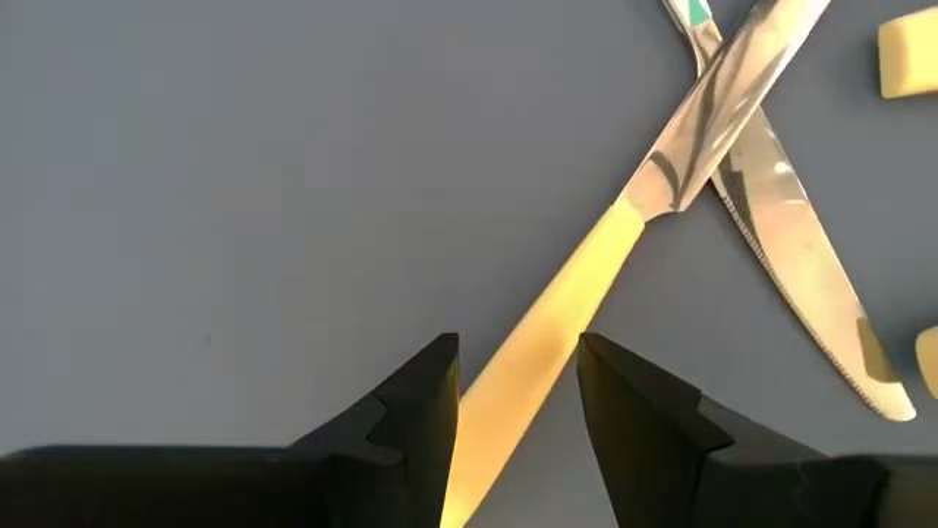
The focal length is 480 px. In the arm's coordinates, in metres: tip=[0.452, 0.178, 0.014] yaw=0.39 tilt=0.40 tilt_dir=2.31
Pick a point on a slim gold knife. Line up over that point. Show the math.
Slim gold knife: pixel (506, 395)
Spot straight below the gripper: (518, 348)
Error right in the image ≈ -0.003 m
Error up in the image ≈ -0.011 m
Image right, in the arm's axes = (cos(yaw), sin(yaw)) = (cos(0.39), sin(0.39)) = (0.925, 0.380)
Image up, in the arm's axes = (-sin(yaw), cos(yaw)) = (-0.380, 0.925)
Move = error right × image right + error up × image up = -0.003 × (0.925, 0.380) + (-0.011) × (-0.380, 0.925) = (0.001, -0.011) m
New position = tip + move = (0.452, 0.178) + (0.001, -0.011) = (0.453, 0.167) m
Length of the move = √(0.001² + (-0.011)²) = 0.011 m
Lined up already (within 0.02 m)? 0.011 < 0.02, so yes
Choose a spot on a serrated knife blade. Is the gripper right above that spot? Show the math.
Serrated knife blade: pixel (756, 184)
Spot straight below the gripper: (518, 348)
Error right in the image ≈ 0.059 m
Error up in the image ≈ 0.041 m
Image right, in the arm's axes = (cos(yaw), sin(yaw)) = (cos(0.39), sin(0.39)) = (0.925, 0.380)
Image up, in the arm's axes = (-sin(yaw), cos(yaw)) = (-0.380, 0.925)
Move = error right × image right + error up × image up = 0.059 × (0.925, 0.380) + 0.041 × (-0.380, 0.925) = (0.039, 0.060) m
New position = tip + move = (0.452, 0.178) + (0.039, 0.060) = (0.491, 0.238) m
Length of the move = √(0.039² + 0.060²) = 0.072 m
Lined up (within 0.02 m)? 0.072 ≥ 0.02, so no
